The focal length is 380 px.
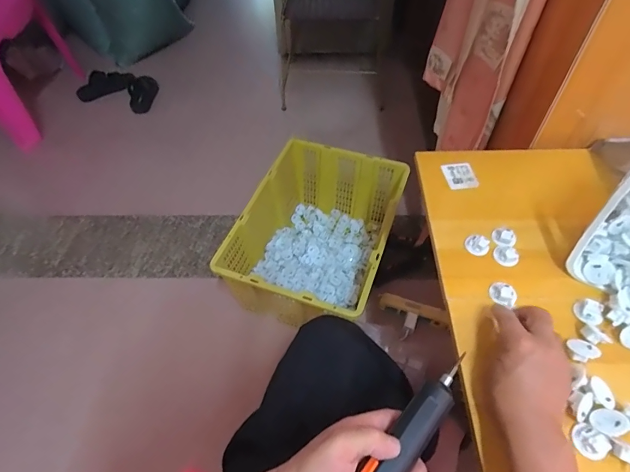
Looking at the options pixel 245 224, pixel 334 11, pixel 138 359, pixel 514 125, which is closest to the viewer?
pixel 514 125

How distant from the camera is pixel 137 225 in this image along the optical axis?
50.59 inches

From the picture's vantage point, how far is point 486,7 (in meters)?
0.685

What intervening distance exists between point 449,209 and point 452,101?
34.6 centimetres

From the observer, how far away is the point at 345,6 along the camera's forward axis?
1647 millimetres

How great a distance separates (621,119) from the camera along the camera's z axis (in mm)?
681

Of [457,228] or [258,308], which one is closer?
[457,228]

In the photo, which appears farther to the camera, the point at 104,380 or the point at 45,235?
the point at 45,235

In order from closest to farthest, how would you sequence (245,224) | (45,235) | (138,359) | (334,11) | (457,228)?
(457,228) < (245,224) < (138,359) < (45,235) < (334,11)

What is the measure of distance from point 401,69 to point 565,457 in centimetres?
139.1

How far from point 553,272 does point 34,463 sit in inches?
47.04

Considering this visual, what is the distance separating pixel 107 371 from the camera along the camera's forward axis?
41.24 inches

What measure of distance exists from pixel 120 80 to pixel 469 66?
1641 millimetres

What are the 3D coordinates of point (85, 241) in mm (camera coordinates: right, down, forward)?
(-743, 17, 1242)

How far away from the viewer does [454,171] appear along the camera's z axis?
65.3 centimetres

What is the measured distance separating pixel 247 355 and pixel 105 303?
1.473 ft

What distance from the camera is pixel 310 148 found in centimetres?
110.8

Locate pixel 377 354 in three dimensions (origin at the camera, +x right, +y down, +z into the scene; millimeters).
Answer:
(87, 165, 536)

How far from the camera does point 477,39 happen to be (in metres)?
0.726

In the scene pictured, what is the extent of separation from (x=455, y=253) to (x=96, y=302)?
3.390 feet

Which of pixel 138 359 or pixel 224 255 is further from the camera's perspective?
pixel 138 359

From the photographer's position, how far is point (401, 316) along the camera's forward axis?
1.001m

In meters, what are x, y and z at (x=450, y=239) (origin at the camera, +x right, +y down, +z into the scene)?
(0.201, 0.005, 0.569)
